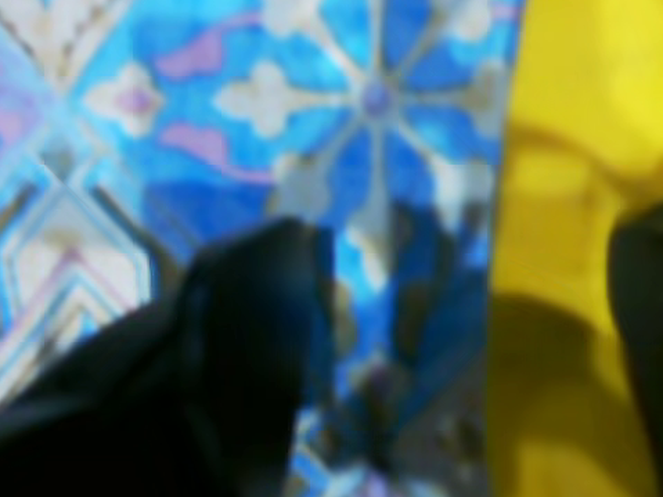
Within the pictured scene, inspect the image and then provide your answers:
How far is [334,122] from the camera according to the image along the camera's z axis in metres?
0.146

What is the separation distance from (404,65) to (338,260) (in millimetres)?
38

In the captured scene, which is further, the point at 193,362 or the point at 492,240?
the point at 492,240

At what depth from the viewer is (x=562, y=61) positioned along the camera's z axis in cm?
11.9

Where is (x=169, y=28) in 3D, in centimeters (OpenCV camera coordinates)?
(-2.9, -4.1, 15.5)

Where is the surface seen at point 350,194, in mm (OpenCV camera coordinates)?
(4, -10, 146)

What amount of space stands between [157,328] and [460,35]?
0.077 m

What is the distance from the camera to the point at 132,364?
8.5 centimetres

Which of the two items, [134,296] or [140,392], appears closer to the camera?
[140,392]

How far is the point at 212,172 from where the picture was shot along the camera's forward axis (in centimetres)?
15.5

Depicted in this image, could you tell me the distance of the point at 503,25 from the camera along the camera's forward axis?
0.133 meters

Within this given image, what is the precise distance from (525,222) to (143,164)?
7.9cm

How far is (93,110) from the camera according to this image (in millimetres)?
163

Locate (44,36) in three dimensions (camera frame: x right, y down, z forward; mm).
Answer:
(-53, -40, 164)

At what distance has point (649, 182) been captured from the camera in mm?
111

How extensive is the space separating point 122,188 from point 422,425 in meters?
0.075

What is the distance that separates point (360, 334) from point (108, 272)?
0.054 metres

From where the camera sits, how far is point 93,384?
3.25 inches

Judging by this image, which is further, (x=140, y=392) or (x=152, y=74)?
(x=152, y=74)

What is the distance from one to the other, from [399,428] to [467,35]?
0.247ft

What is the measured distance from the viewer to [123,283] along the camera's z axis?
166 mm
